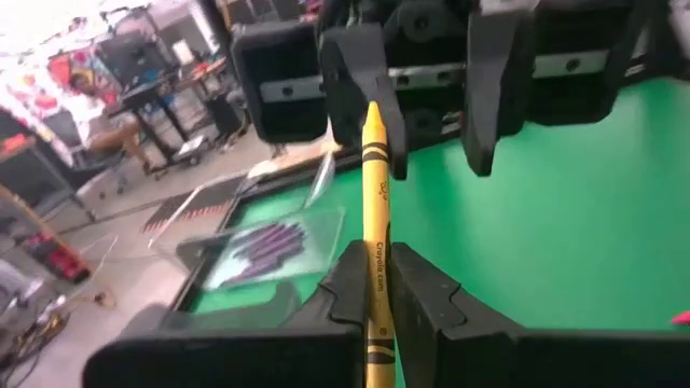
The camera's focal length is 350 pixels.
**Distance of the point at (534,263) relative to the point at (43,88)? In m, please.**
Approximately 6.002 meters.

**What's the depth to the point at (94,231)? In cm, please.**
Approximately 359.5 centimeters.

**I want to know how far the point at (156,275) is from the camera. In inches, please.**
Somewhere near 94.8 inches.

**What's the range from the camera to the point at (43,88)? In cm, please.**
Its depth is about 445.9 centimeters.

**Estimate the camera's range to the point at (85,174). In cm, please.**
Approximately 462.9 centimeters.

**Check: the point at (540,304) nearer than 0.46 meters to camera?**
yes

